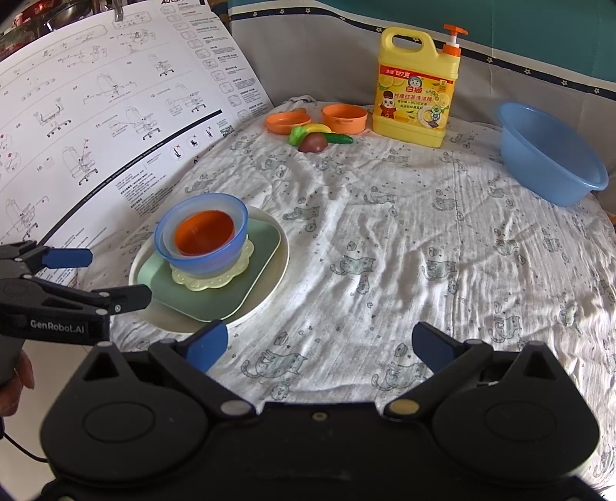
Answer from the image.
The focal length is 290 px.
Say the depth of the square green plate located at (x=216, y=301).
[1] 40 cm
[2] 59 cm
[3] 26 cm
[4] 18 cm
3
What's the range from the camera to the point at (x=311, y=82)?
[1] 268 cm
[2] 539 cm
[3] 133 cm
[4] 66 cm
4
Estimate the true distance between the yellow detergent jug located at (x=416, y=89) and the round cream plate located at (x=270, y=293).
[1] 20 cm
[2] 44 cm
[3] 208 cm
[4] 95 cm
2
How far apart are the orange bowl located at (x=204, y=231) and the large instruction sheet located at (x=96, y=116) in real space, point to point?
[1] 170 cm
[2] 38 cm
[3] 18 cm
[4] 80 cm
2
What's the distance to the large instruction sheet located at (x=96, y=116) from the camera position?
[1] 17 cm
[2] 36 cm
2
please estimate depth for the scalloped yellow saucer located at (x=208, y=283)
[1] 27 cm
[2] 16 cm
1
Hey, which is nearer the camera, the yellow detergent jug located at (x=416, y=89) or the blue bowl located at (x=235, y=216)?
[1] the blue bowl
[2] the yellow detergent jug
1
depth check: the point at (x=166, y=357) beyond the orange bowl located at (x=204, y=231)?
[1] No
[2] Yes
1
